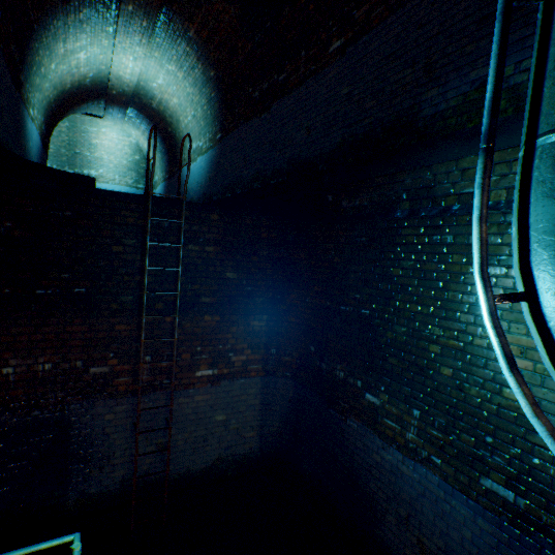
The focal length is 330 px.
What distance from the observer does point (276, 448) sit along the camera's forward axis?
5.57 m

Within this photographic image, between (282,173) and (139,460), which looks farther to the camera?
(282,173)

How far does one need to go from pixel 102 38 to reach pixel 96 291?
27.7 feet

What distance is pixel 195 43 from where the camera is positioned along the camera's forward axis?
8200 mm

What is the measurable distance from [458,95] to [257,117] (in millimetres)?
4657

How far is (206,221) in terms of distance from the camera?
4.73 meters

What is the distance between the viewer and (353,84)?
465cm

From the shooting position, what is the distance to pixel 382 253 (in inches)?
162

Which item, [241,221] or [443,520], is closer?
[443,520]

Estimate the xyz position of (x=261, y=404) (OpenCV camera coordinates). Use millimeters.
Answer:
(-273, 2114, 5485)

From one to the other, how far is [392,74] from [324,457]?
5202mm

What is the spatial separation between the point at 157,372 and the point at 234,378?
47.7 inches

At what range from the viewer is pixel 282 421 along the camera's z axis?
552 centimetres

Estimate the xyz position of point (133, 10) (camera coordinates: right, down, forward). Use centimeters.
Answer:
(-337, -621, 755)

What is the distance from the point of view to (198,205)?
463 cm

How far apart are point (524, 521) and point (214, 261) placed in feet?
13.8

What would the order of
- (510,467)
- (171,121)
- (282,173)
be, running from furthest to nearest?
(171,121) > (282,173) > (510,467)

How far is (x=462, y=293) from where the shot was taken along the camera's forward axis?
3.27 metres

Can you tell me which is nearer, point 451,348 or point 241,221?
point 451,348

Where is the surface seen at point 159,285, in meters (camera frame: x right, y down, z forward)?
(-1.64, 0.12, 4.48)

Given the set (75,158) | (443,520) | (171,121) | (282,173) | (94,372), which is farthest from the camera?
(75,158)

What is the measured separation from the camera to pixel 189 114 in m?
10.8

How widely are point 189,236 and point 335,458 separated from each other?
3.74 metres
